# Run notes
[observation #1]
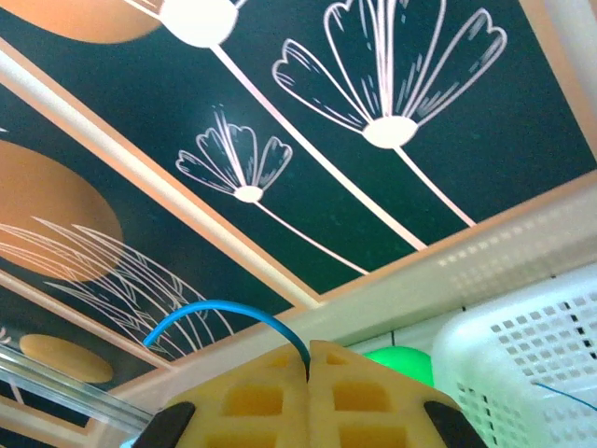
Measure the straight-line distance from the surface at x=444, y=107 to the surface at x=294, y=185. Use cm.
14.8 cm
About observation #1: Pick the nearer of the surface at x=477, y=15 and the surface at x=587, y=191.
the surface at x=477, y=15
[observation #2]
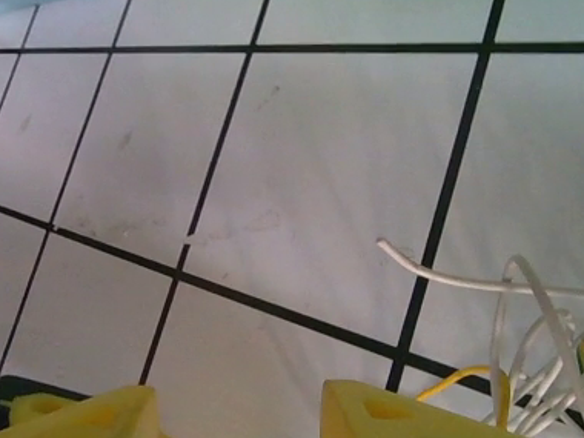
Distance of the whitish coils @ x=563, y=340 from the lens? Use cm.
15.7 cm
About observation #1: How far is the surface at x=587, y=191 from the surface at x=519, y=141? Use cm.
8.3 cm
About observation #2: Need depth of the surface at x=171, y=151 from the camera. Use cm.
26.7 cm
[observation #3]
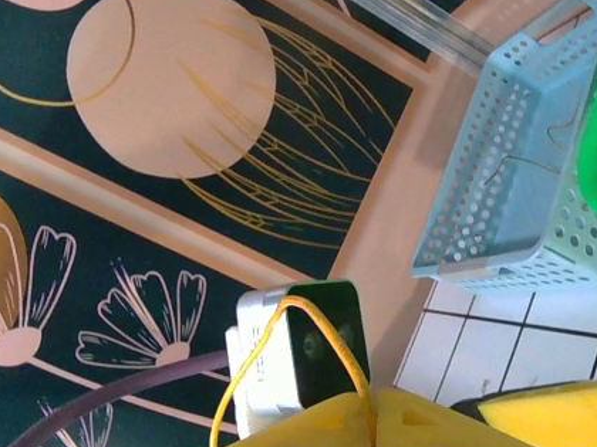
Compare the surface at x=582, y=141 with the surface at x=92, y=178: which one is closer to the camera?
the surface at x=582, y=141
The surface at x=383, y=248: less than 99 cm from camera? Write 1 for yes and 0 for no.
1
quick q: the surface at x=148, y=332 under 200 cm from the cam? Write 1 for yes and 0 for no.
1
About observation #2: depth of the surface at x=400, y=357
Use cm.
18.7 cm
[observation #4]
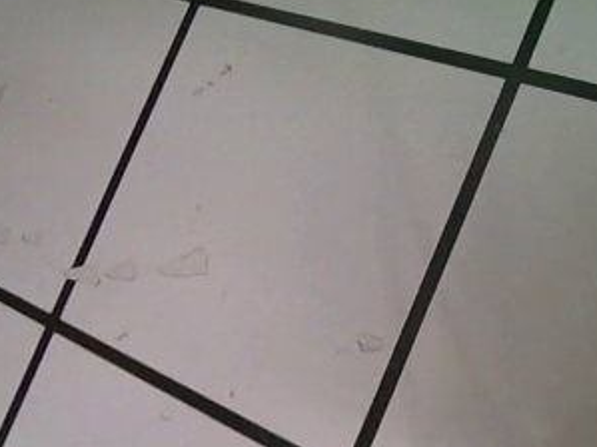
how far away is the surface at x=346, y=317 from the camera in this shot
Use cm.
18.3 cm
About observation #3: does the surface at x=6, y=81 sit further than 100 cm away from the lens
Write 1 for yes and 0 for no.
0
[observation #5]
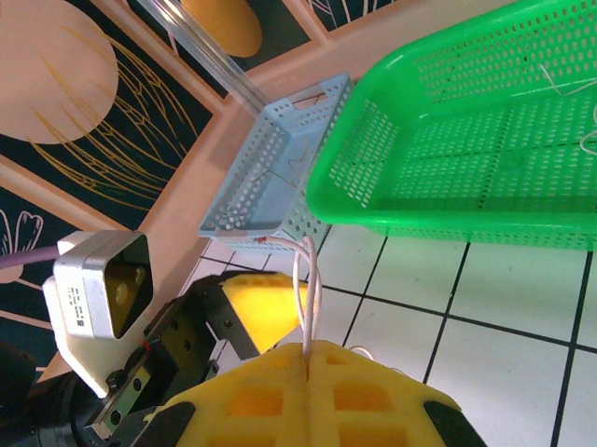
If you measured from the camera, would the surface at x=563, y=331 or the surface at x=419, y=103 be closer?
the surface at x=563, y=331
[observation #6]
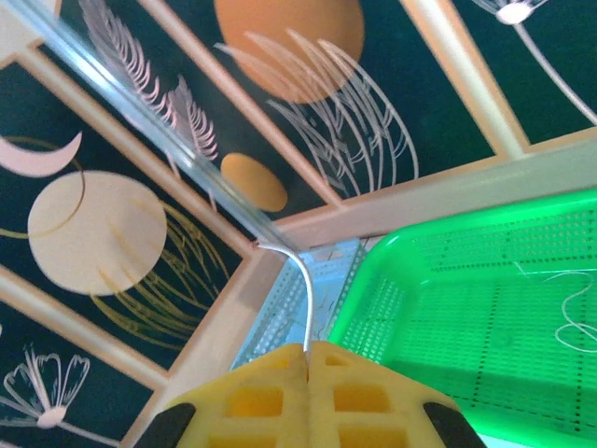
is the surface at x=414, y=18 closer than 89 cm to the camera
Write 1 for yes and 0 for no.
1
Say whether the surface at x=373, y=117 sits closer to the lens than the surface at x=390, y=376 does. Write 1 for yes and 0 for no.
0
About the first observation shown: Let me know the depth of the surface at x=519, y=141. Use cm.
29.8 cm
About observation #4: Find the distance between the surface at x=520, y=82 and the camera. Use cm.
17.7 cm
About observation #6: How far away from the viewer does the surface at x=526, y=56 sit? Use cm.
40.0 cm
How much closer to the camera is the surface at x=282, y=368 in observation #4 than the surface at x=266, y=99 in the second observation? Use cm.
5.6 cm
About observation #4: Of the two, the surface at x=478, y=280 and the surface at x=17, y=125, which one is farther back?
the surface at x=17, y=125
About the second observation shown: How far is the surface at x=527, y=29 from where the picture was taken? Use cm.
19.2 cm
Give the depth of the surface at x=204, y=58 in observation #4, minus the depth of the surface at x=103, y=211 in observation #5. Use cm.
-45.6 cm
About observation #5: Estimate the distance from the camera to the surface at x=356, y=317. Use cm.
41.4 cm
